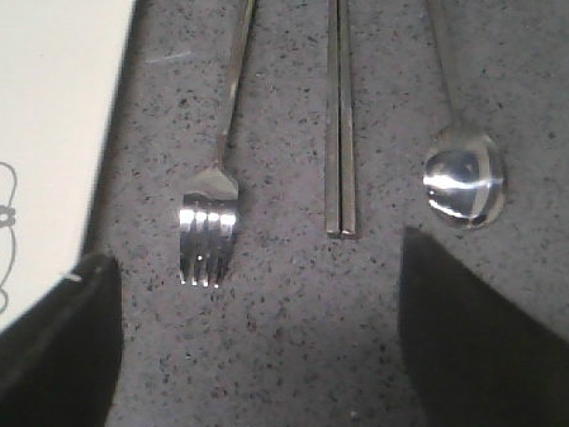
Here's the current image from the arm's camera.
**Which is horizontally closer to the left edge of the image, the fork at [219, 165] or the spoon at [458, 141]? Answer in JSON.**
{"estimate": "the fork"}

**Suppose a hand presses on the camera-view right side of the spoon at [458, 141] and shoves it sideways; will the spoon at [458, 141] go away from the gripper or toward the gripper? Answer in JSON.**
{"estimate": "toward the gripper"}

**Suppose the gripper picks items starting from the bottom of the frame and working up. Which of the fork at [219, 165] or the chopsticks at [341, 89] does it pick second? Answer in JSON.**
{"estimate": "the chopsticks"}

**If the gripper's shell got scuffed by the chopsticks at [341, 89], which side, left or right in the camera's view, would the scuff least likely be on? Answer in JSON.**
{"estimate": "left"}

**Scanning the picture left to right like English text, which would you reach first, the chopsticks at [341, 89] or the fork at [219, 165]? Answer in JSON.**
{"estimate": "the fork"}

